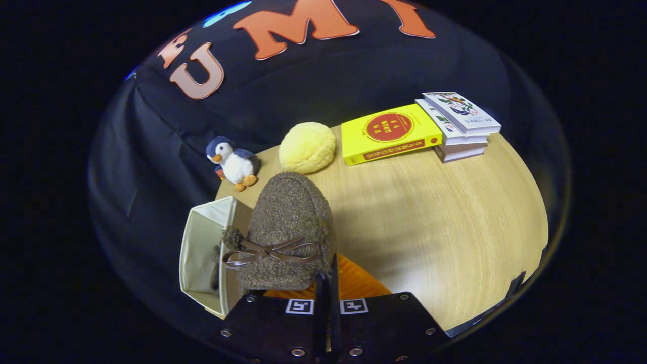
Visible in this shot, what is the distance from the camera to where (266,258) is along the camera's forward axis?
4.29 inches

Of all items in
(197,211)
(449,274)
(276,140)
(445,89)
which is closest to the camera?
(449,274)

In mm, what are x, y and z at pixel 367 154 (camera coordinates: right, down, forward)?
(96, -97, 397)

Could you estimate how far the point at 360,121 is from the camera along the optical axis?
1.547 feet

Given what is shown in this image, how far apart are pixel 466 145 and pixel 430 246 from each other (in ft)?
0.977

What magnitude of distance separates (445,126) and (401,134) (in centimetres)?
13.0

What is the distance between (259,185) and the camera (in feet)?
1.739

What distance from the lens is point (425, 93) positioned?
401mm

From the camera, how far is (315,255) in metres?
0.110

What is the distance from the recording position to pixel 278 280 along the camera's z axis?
0.093 meters

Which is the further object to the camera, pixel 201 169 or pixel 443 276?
pixel 201 169

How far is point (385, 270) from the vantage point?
26.3 cm

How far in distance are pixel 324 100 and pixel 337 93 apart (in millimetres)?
59

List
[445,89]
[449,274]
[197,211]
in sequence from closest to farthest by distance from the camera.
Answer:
[449,274]
[197,211]
[445,89]

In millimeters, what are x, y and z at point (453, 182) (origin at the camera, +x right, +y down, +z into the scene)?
(288, -15, 306)

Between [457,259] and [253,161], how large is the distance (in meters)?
0.666

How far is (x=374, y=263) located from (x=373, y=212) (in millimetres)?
124

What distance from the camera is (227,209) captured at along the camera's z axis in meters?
0.309

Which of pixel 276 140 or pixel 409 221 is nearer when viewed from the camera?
pixel 409 221

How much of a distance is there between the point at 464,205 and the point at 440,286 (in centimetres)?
20.1

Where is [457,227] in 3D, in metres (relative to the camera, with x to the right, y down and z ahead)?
(0.259, 0.090, 0.252)

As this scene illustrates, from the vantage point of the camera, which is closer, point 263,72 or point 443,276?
point 443,276

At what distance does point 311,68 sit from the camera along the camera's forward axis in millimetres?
410
